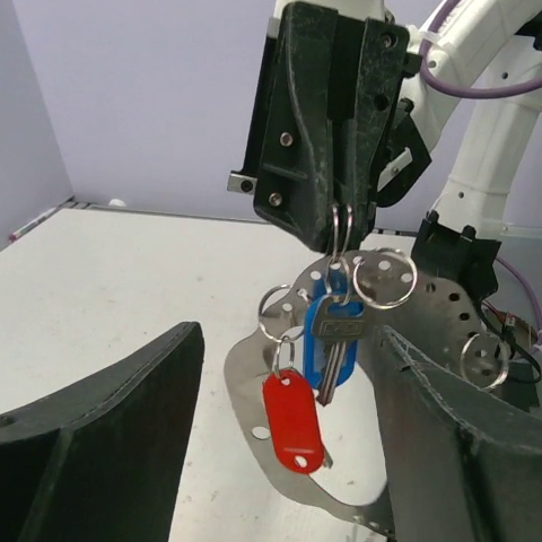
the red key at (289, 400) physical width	0.021 m
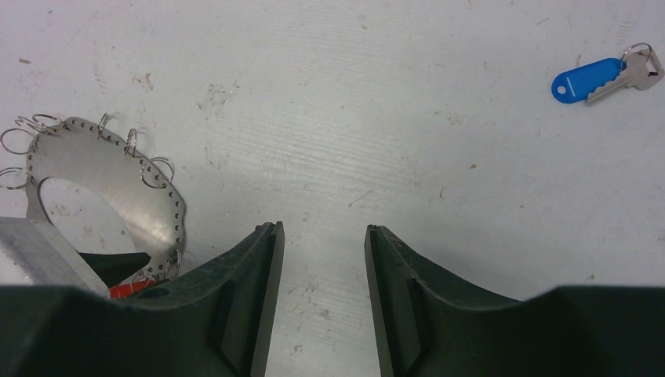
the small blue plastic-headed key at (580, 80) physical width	0.019 m
